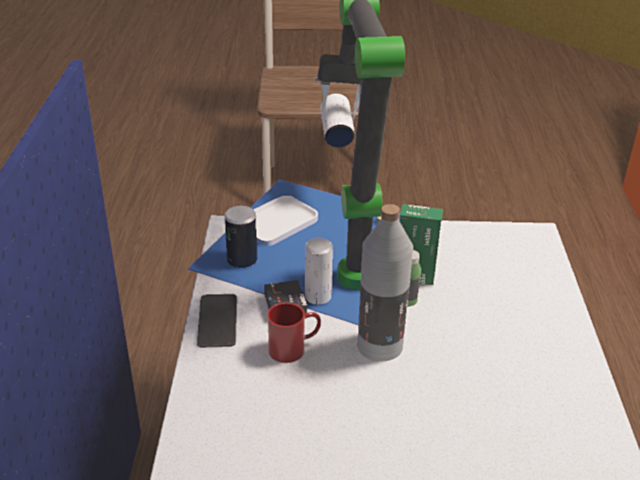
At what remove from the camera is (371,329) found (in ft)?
4.968

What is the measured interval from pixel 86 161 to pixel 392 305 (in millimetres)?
758

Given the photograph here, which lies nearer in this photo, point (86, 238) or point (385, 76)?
point (385, 76)

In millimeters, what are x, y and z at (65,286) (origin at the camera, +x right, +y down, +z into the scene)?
(-508, 93, 1665)

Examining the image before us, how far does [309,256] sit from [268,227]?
0.305 meters

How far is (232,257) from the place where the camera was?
1.757 metres

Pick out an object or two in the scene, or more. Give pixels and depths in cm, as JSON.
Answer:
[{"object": "can", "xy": [241, 237], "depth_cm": 172.1}, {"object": "tray", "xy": [282, 219], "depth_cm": 192.3}]

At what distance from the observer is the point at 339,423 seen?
4.682 ft

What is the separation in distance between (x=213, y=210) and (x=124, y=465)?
1.349 metres

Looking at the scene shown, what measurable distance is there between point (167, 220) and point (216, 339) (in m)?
1.763

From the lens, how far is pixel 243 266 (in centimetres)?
176.5

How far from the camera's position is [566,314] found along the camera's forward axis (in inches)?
65.80

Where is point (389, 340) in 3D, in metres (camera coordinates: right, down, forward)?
(0.127, 0.184, 1.524)

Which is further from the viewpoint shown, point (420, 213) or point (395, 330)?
point (420, 213)

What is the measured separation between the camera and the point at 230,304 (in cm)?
166.8

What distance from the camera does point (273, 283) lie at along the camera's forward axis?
1.688 m

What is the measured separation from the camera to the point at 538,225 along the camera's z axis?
6.329 ft

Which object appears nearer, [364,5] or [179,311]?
[364,5]
